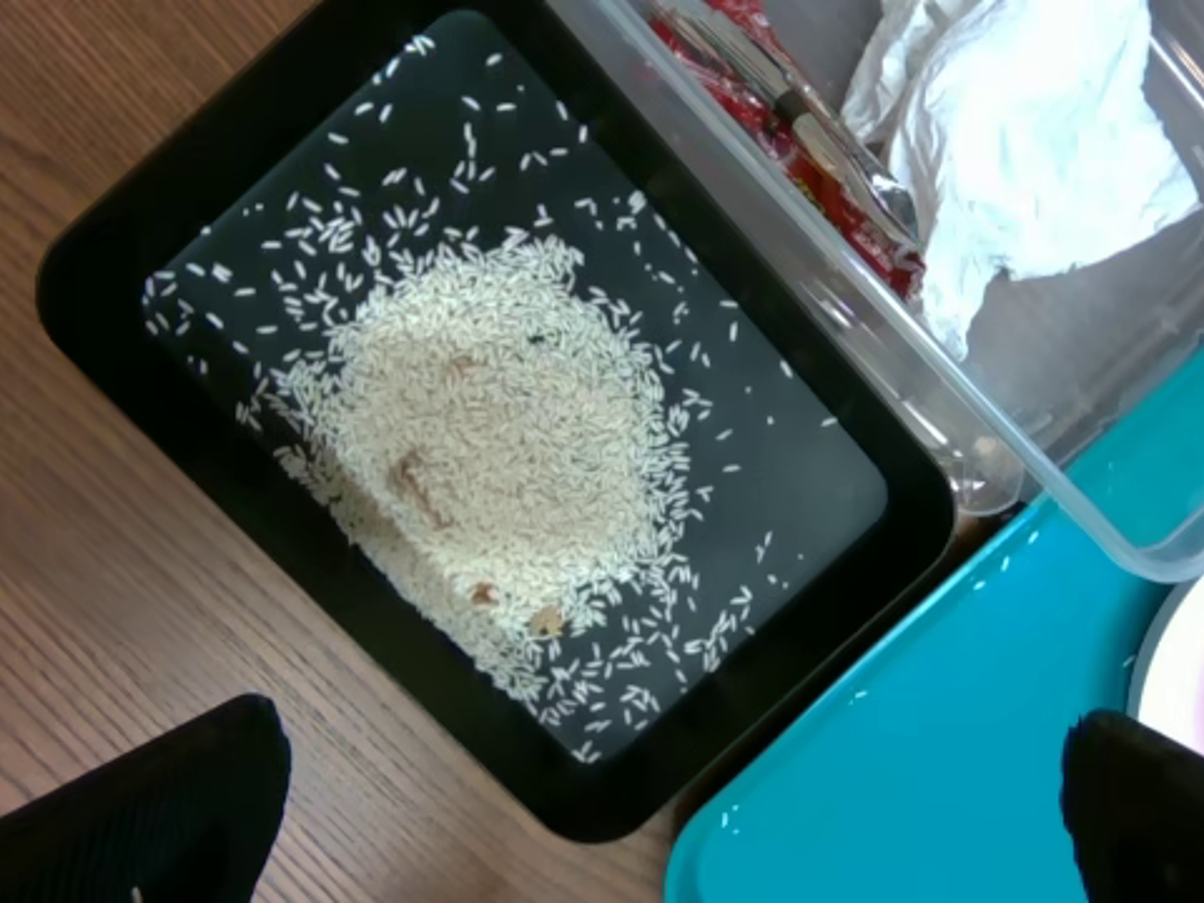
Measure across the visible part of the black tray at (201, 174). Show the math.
Real size ≈ 28.1 cm
Edge pixels: (227, 91), (775, 704)
Size in the image = sqrt((775 - 227)^2 + (704 - 91)^2) = 822 px
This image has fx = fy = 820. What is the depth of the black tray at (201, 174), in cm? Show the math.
Distance = focal length * real size / size in the image = 820 * 28.1 / 822 = 28.0 cm
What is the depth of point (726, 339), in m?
0.310
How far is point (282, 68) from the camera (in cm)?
25.8
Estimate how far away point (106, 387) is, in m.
0.265
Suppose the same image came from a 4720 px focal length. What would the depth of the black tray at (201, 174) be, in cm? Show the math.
Distance = focal length * real size / size in the image = 4720 * 28.1 / 822 = 161.4 cm
